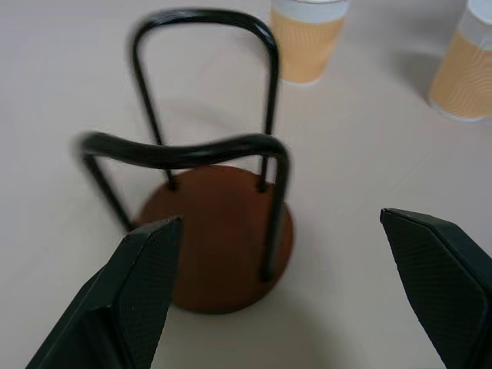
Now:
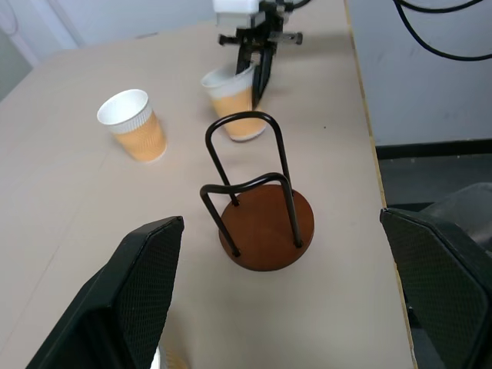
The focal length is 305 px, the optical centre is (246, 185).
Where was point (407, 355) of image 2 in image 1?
out of view
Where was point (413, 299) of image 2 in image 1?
on the gripper
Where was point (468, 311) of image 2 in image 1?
on the gripper
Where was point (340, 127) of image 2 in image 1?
out of view
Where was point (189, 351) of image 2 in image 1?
out of view
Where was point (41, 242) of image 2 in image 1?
hidden
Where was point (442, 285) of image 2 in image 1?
on the gripper
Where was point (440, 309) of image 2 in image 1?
on the gripper
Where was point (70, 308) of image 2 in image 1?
on the gripper
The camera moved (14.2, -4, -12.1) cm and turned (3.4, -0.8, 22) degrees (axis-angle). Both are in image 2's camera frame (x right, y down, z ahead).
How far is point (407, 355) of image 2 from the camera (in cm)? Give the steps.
Same point in image 1: out of view, so can't triangulate
Estimated depth ~ 23.2 cm
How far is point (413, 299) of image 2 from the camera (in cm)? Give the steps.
Same point in image 1: it moves with the camera, so can't triangulate
Estimated depth ~ 8.5 cm
